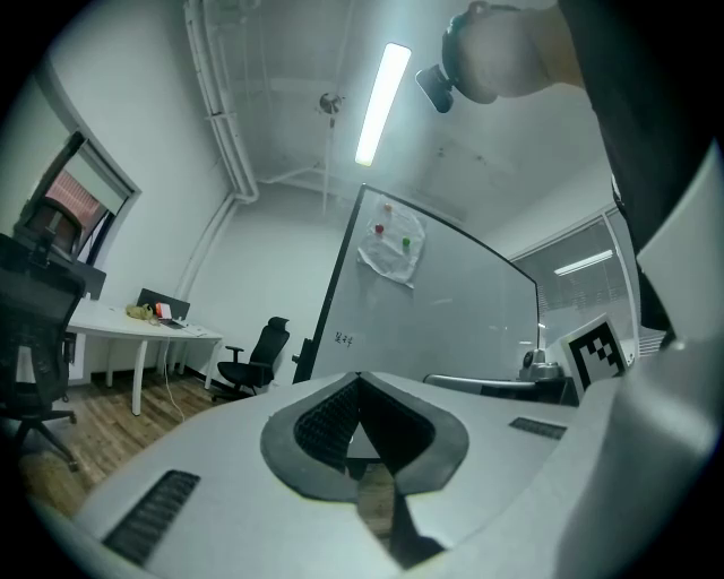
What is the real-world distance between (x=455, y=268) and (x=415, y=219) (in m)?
0.241

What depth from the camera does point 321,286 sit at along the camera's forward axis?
7.872 ft

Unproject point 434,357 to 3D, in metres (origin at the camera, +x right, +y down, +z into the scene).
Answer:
(0.242, 0.219, 0.502)

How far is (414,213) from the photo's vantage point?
24.03 inches

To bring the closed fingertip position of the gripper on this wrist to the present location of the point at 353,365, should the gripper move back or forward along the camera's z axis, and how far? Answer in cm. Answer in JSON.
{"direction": "forward", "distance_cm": 32.2}

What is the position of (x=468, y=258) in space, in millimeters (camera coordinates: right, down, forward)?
(459, -133, 640)

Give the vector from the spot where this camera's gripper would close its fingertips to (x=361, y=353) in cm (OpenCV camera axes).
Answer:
(-0.3, 11.9, 33.5)

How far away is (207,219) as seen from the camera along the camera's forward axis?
1785 millimetres

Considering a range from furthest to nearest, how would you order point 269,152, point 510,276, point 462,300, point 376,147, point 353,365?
point 269,152 > point 376,147 > point 510,276 > point 462,300 > point 353,365

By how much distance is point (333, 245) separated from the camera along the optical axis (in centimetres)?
258.0

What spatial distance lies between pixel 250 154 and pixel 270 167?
0.410 metres

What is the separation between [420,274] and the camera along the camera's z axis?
1.804ft

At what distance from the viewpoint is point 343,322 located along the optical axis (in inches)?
17.74

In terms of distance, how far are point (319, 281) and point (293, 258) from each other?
51.7 centimetres

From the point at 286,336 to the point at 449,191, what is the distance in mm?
3212

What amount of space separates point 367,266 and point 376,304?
0.387 feet

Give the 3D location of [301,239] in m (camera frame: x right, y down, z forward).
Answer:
(-0.888, -0.779, 2.476)

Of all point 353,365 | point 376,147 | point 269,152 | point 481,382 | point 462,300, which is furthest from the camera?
point 269,152

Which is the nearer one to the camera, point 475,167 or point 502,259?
point 502,259

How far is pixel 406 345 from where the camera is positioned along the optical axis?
1.588ft

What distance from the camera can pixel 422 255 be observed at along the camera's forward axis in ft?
1.872

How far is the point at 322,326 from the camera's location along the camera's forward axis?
17.12 inches

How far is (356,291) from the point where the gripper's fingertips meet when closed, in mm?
374

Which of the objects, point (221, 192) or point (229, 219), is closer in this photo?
point (221, 192)

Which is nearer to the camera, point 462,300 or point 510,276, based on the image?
point 462,300

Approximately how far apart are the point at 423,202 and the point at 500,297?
248.8cm

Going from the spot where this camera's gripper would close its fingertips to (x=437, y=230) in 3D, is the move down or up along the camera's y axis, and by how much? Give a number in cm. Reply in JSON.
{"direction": "up", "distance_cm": 29.1}
